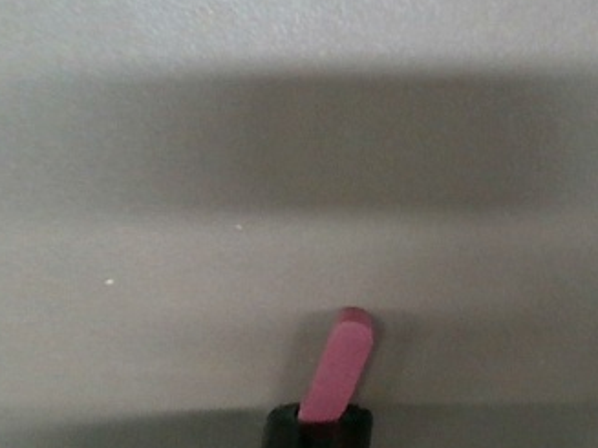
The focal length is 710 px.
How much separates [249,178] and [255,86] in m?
0.019

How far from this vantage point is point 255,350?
15.6cm

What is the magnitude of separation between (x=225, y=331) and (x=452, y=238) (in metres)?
0.052

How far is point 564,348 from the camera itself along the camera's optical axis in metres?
0.151

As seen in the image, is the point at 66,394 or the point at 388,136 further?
the point at 66,394

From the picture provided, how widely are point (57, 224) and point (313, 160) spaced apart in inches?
2.16

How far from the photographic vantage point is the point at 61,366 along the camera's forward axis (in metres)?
0.160

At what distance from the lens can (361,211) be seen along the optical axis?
14.6 centimetres

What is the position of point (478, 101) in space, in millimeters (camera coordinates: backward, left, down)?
(-138, -36, -24)

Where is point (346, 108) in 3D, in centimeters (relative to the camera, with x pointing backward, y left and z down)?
(-14.0, -1.0, -2.3)

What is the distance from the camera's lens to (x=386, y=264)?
0.148m

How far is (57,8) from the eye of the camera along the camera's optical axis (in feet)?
0.458

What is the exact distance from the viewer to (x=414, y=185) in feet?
0.471

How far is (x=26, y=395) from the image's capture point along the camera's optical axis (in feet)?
0.534

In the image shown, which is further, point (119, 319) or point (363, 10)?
point (119, 319)

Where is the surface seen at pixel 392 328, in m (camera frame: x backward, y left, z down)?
(-0.152, -0.020, 0.022)

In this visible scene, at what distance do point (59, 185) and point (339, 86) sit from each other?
0.061 m

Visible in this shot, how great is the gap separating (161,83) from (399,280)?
0.063 metres

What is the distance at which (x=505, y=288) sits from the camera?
0.486 feet
